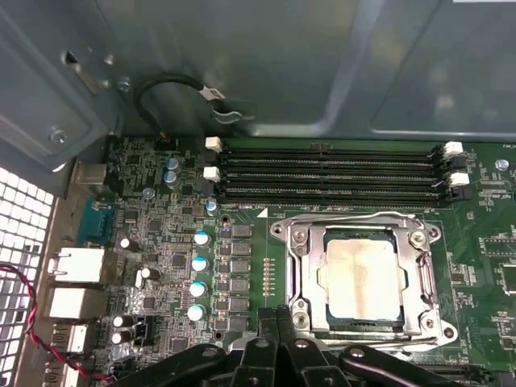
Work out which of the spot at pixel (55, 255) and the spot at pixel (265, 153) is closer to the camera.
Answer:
The spot at pixel (55, 255).
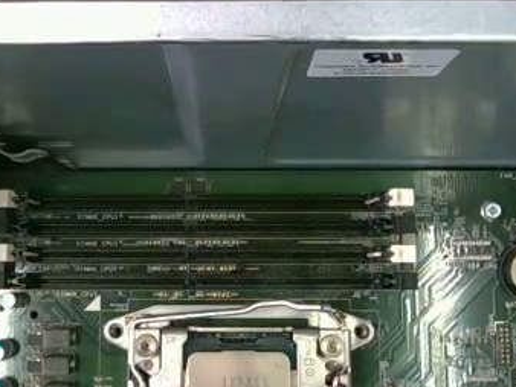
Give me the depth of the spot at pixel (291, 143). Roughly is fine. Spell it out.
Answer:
Eight inches.
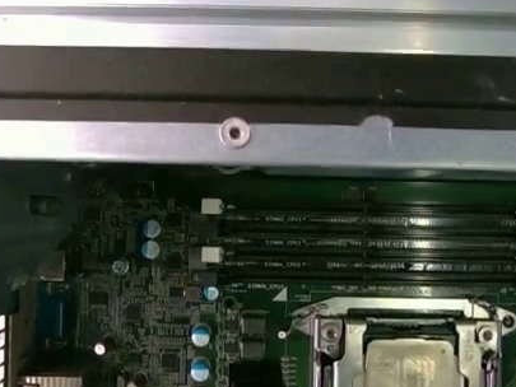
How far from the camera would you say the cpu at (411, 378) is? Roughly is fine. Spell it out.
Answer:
Nine inches.
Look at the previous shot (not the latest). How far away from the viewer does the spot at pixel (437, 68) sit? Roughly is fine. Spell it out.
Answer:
Five inches.
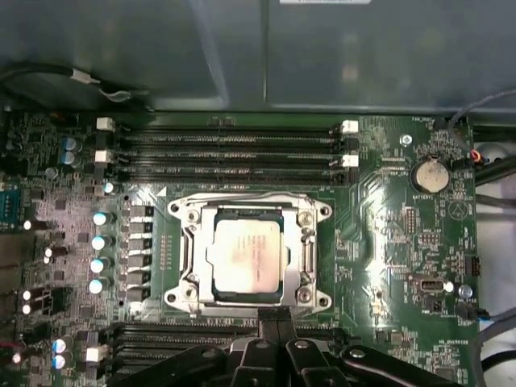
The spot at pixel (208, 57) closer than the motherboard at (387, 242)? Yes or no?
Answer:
Yes.
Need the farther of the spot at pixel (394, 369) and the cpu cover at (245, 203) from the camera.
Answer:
The cpu cover at (245, 203).
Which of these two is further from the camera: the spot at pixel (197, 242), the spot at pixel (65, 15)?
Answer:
The spot at pixel (197, 242).
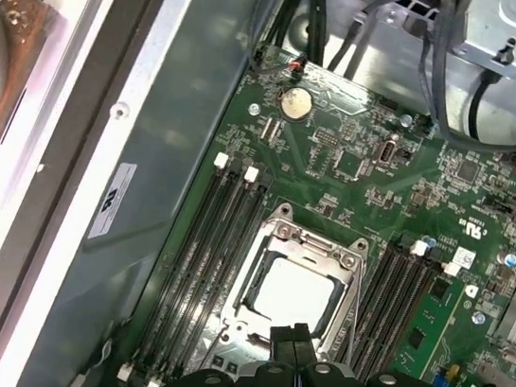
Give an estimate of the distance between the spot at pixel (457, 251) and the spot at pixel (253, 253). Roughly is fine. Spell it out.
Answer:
Five inches.
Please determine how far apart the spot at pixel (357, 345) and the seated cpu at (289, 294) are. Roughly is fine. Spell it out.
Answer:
Two inches.
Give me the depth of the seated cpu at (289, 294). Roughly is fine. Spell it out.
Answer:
Nine inches.
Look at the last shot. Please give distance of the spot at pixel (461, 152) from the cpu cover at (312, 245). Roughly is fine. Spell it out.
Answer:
Five inches.
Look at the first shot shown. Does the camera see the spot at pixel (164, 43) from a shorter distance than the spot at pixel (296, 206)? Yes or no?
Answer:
Yes.
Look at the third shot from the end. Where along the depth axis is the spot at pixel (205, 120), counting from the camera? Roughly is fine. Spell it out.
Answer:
Three inches.
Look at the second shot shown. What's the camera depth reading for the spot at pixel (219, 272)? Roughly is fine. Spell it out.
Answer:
Nine inches.
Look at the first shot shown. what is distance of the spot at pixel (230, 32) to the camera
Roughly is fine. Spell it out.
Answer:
Five inches.
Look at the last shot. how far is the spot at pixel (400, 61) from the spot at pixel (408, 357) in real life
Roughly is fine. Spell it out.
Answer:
Eight inches.
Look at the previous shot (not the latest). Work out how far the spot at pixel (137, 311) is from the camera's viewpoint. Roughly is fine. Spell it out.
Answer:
Eight inches.
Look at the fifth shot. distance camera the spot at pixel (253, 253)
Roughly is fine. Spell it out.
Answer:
Ten inches.
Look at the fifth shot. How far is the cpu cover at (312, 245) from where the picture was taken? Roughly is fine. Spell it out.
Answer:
Ten inches.
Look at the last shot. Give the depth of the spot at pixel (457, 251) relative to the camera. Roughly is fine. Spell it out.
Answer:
Ten inches.
